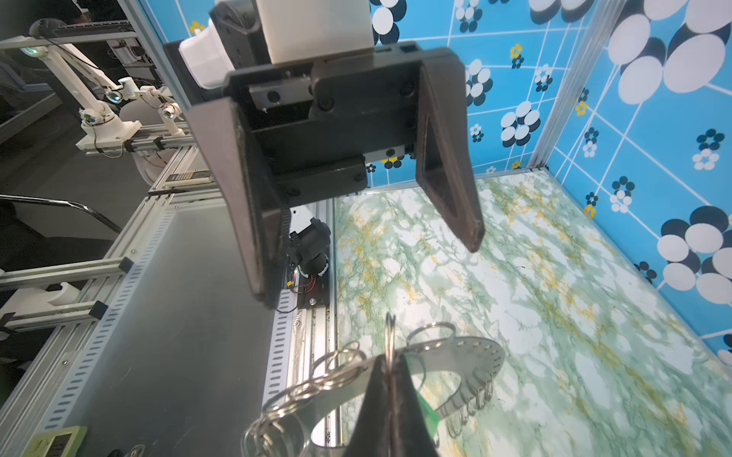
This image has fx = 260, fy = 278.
Compute the norm of the vector from the point at <352, 42> to the point at <200, 218>.
A. 150.3 centimetres
B. 78.3 centimetres
C. 21.3 centimetres
D. 40.8 centimetres
B
Is the point at <262, 260> less than 10 centimetres out from the lens?
A. No
B. Yes
B
What's the range from the camera to the point at <154, 264>?
A. 63.0 centimetres
B. 99.5 centimetres
C. 25.3 centimetres
D. 39.9 centimetres
A
